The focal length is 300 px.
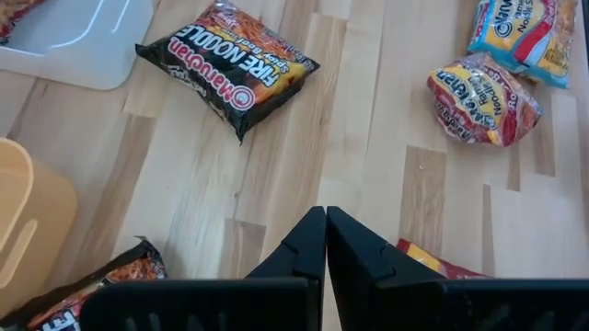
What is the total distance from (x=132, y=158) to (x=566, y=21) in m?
0.510

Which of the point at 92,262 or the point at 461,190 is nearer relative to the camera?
the point at 92,262

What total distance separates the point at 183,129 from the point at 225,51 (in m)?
0.089

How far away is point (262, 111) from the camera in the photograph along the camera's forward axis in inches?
11.39

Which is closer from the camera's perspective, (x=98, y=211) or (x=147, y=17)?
(x=98, y=211)

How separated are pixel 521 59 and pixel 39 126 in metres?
0.521

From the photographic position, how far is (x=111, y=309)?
35 millimetres

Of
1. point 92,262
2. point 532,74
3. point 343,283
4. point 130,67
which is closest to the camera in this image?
point 343,283

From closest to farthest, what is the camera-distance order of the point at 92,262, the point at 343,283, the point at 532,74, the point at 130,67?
the point at 343,283, the point at 92,262, the point at 130,67, the point at 532,74

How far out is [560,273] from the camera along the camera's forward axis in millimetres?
306

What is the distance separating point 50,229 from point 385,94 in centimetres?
34.4

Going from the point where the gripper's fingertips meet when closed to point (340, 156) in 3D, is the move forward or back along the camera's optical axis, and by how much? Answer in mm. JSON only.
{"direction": "forward", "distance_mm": 206}

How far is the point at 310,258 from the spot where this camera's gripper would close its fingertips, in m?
0.044

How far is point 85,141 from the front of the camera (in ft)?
0.955

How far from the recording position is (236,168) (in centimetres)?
30.0

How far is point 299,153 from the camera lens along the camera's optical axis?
0.312m

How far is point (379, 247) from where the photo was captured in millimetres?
72

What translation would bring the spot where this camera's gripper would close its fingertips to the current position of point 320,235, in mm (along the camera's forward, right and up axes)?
(-31, -4, 1)

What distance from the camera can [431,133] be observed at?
1.100ft

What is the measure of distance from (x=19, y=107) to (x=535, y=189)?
1.803 feet

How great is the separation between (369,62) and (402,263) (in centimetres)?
33.1

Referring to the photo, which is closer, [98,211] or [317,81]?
[98,211]

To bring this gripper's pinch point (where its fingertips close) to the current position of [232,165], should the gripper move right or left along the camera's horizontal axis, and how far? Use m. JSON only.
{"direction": "left", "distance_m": 0.075}

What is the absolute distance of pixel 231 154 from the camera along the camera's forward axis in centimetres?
30.4

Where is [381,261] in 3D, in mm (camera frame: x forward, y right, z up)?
(65, 18, -20)

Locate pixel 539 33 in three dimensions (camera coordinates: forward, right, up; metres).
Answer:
(0.340, 0.280, 0.156)

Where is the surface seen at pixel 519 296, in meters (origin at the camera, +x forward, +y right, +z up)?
(0.035, 0.026, -0.015)
